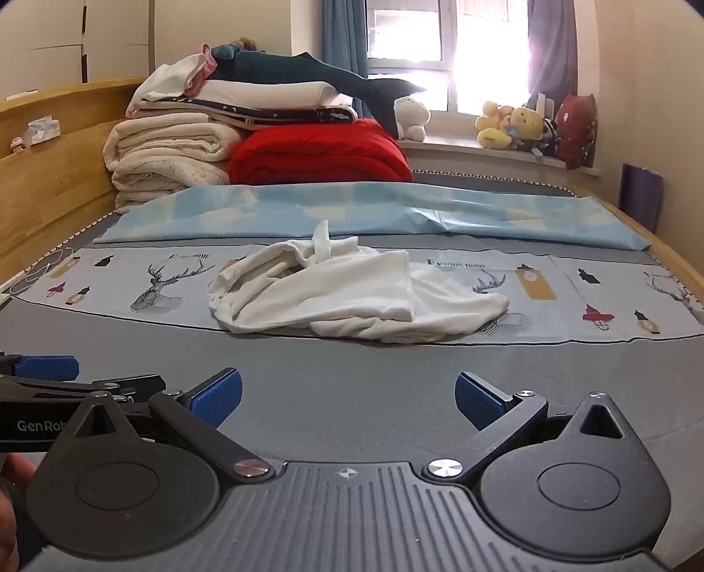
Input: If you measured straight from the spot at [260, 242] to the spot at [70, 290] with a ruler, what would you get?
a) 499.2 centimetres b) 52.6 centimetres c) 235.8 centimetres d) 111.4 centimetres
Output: b
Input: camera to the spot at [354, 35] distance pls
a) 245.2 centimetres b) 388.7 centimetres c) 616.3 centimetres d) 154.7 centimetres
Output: d
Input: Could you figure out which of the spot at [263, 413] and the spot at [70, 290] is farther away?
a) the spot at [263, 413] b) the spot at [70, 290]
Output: b
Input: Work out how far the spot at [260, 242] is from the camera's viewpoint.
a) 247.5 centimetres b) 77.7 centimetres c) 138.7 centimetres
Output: b
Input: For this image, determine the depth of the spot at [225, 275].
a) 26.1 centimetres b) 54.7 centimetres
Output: b
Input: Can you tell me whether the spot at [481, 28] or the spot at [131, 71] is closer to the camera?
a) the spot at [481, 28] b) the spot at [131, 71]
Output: b
